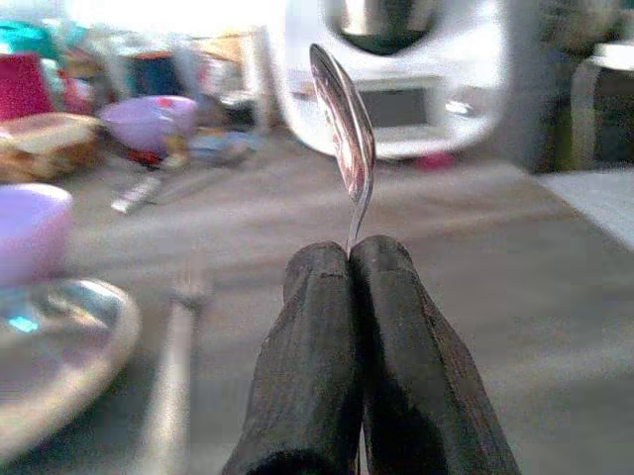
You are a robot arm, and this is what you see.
Where in the image can you see the spoon? Write NOT_FOUND for anything that's not in the picture.
Answer: x=342, y=133
Give the pixel coordinates of the fork. Write NOT_FOUND for anything that's not in the picture.
Answer: x=176, y=341
